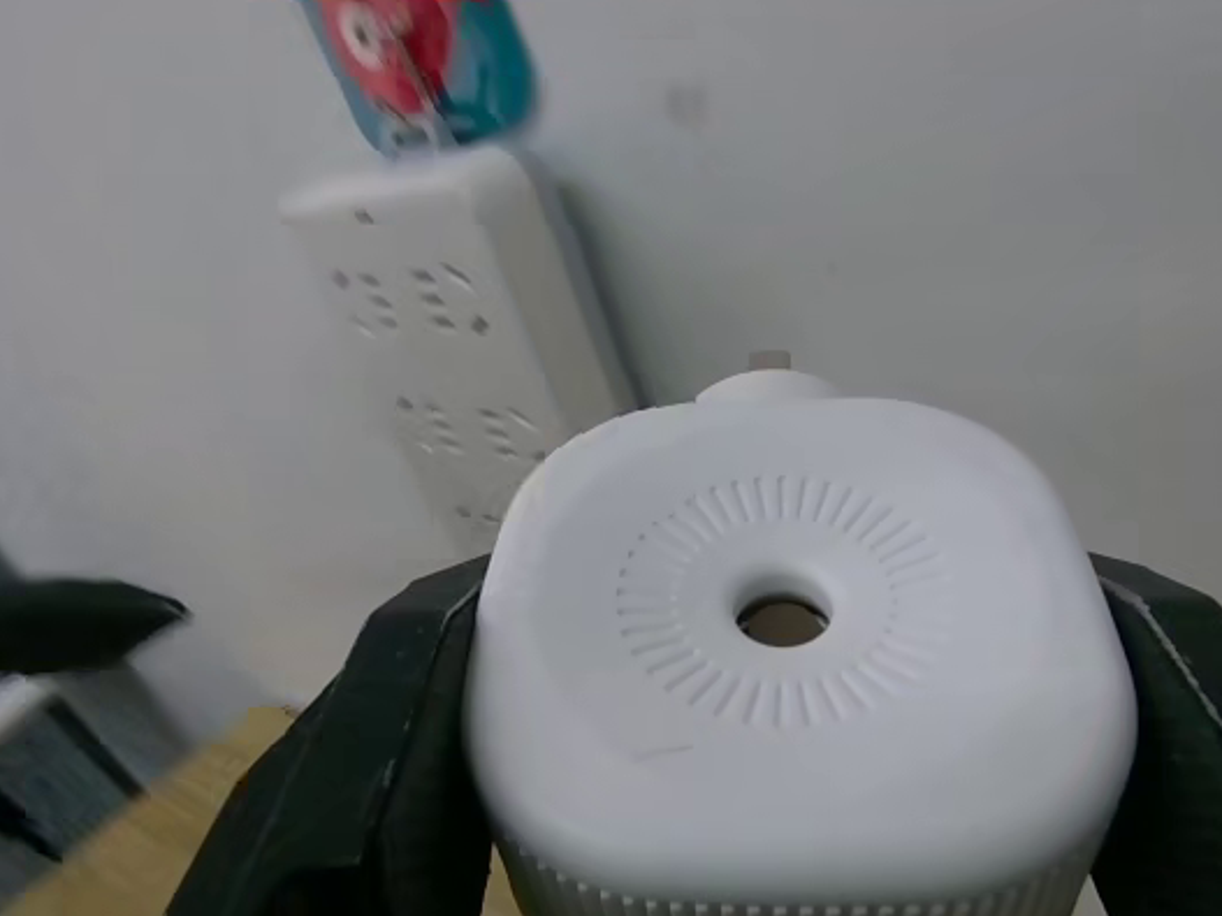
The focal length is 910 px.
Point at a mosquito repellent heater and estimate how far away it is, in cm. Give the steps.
Pixel: (803, 710)
Edges: (469, 706), (1132, 706)
Size in the image = 1132 − 469 = 663 px
Real size ≈ 5.2 cm
Depth = focal length × real size / size in the image = 910 × 5.2 / 663 = 7.1 cm
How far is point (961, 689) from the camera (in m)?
0.071
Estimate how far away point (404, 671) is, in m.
0.072
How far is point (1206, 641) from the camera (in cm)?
7.1
